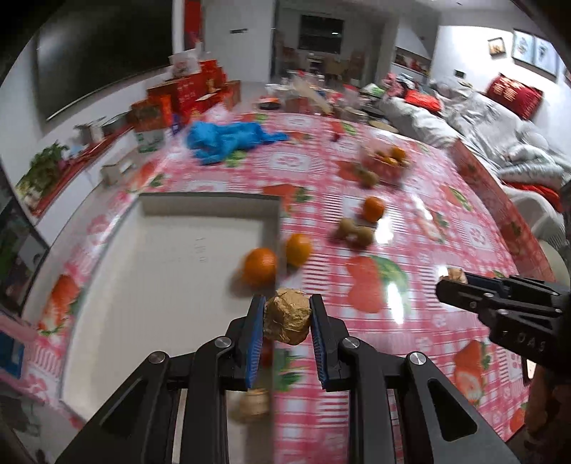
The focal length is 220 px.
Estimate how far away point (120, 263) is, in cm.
21.8
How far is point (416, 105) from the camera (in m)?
1.650
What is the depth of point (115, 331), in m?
0.166
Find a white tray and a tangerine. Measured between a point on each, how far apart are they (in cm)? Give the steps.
White tray: pixel (165, 289), depth ≈ 20.7 cm
Tangerine: pixel (260, 263), depth ≈ 20.4 cm
Offset in the image plane ≈ 11.0 cm
Depth offset = 20.7 - 20.4 = 0.3 cm
Total distance = √(offset in the image plane² + depth offset²) = √(11.0² + 0.3²) = 11.0 cm
